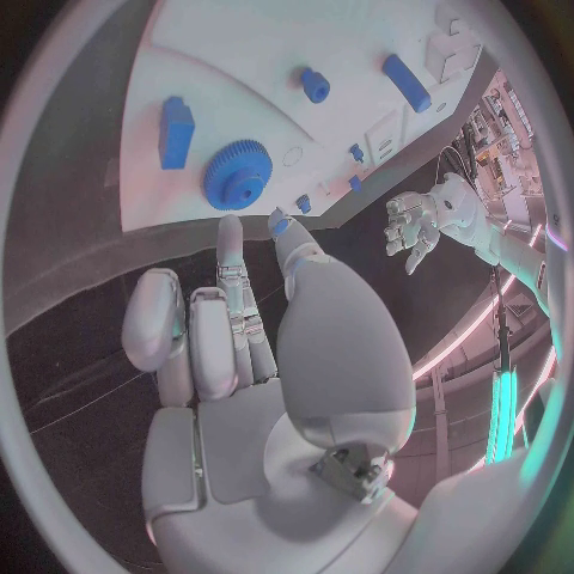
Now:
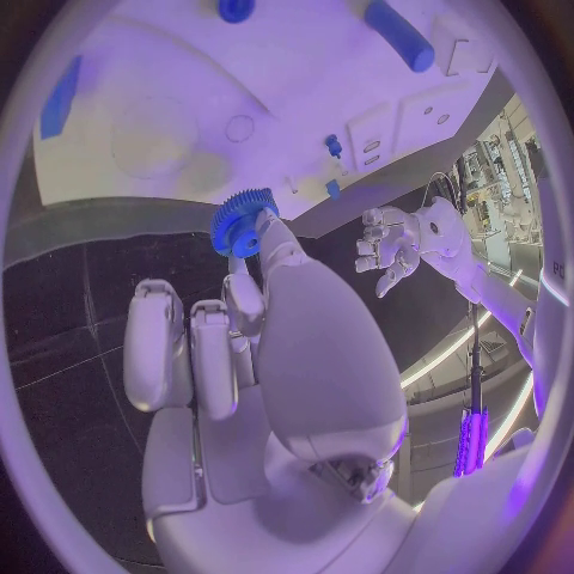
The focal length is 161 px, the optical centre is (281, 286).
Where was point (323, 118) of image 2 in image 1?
[349, 136]
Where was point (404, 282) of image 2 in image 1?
[429, 257]
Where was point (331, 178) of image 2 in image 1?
[353, 175]
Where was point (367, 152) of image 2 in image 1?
[382, 149]
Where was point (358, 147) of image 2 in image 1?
[374, 148]
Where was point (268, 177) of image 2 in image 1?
[306, 186]
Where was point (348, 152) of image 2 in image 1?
[367, 153]
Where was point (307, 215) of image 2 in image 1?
[333, 209]
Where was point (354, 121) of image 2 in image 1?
[371, 131]
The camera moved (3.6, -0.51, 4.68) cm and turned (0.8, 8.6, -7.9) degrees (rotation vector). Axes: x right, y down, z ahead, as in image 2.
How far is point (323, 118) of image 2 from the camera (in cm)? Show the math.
Same point in image 1: (349, 136)
Lens distortion: too large to triangulate
Depth by eye ≈ 11.4 cm
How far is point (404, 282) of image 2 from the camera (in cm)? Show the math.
Same point in image 1: (429, 257)
Lens distortion: too large to triangulate
Depth by eye ≈ 91.1 cm
